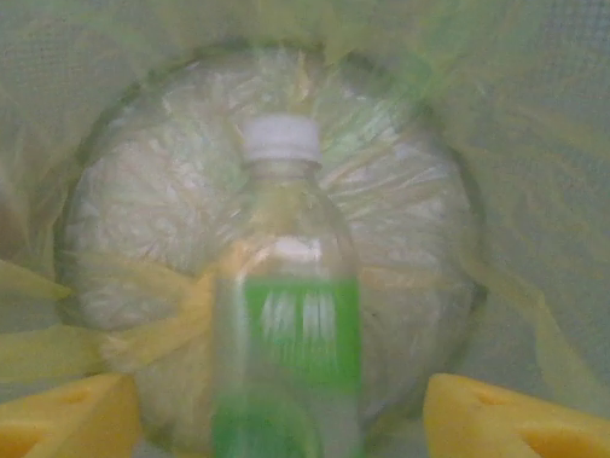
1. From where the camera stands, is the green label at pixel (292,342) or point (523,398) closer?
Point (523,398) is the nearer one.
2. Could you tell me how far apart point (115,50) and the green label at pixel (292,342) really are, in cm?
I'd say 14.7 cm.
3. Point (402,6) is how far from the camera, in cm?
About 17.6 cm.
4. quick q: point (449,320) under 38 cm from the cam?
Yes.
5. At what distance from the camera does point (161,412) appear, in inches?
Roughly 9.3 in from the viewpoint.
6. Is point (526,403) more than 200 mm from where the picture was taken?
No.
